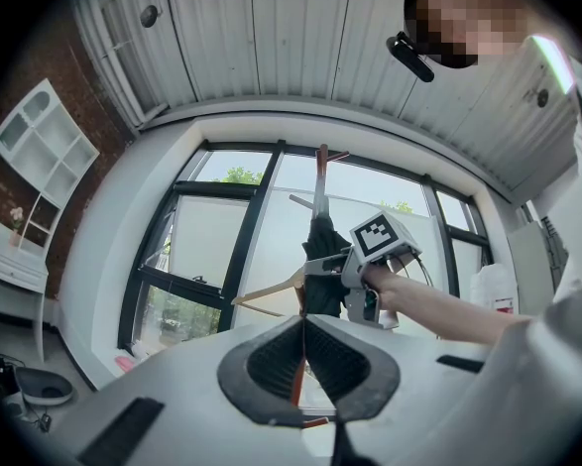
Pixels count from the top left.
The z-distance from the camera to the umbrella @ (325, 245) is 298 mm.
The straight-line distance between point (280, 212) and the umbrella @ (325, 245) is 889 mm.
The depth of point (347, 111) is 1072 mm.
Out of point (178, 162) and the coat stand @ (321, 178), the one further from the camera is point (178, 162).
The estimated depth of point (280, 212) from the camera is 1153 mm.
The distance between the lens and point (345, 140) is 1247 mm.
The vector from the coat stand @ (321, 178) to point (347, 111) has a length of 1164 mm.
